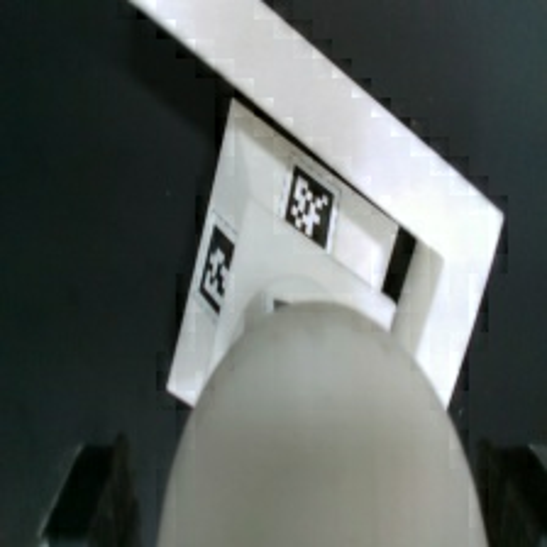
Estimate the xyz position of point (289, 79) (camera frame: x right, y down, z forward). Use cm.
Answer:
(0.5, -4.2, 15.0)

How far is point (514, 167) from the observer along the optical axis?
0.630 ft

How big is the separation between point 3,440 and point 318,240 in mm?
167

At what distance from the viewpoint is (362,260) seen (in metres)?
0.17

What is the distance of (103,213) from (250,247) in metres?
0.10

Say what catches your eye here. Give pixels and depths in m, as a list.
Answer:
- bulb (326,421): 0.069 m

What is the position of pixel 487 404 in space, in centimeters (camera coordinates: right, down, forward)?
(11.1, 4.0, 20.5)

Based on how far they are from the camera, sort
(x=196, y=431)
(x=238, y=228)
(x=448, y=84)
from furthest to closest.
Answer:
1. (x=448, y=84)
2. (x=238, y=228)
3. (x=196, y=431)

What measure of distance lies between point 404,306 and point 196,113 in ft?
0.36

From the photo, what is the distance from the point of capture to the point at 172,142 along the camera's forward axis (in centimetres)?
18.2

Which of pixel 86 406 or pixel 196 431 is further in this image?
pixel 86 406

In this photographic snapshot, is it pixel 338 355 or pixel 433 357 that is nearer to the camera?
pixel 338 355

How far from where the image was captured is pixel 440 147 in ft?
0.62

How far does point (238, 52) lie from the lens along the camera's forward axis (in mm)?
148

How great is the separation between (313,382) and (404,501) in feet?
0.06

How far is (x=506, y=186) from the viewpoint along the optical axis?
0.633 ft

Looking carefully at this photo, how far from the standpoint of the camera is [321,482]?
67 mm

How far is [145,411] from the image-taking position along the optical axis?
0.20m
